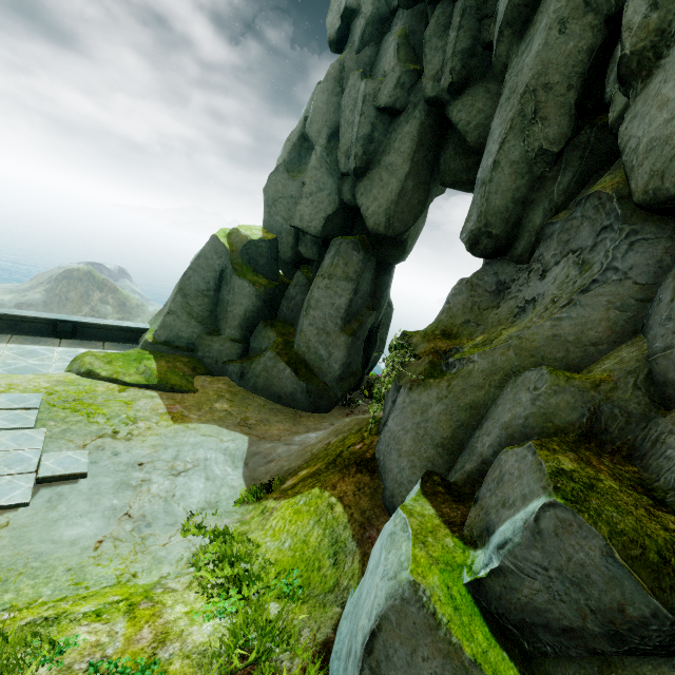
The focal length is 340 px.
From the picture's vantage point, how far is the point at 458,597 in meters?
2.64

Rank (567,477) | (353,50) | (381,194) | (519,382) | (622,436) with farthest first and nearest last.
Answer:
1. (353,50)
2. (381,194)
3. (519,382)
4. (622,436)
5. (567,477)

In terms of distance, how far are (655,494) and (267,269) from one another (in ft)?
48.7

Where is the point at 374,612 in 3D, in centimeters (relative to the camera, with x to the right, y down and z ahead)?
(31, 229, 281)

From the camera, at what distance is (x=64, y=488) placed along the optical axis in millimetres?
6609

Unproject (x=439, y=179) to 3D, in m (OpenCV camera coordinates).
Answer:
(3.72, -5.77, 12.34)

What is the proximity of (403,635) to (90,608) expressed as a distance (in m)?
4.37

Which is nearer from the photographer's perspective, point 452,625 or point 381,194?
point 452,625

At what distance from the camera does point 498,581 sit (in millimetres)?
2633

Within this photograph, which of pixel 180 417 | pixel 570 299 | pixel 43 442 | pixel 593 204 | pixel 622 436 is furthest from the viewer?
pixel 180 417

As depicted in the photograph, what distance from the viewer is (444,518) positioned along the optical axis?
3.43 meters

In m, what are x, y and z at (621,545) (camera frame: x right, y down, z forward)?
(1.77, 1.30, 2.11)

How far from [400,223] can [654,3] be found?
25.5ft

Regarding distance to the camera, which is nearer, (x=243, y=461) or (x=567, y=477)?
(x=567, y=477)

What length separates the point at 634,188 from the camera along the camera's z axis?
4.50 m

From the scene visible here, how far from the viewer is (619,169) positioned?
539 cm

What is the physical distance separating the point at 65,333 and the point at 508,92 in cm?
1741

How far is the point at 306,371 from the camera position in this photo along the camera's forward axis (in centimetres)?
1284

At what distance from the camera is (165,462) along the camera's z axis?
26.5 ft

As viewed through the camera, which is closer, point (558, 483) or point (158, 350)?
point (558, 483)

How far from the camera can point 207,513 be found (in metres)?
7.02

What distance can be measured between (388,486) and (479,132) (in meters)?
9.47

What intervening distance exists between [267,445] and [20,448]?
522 cm
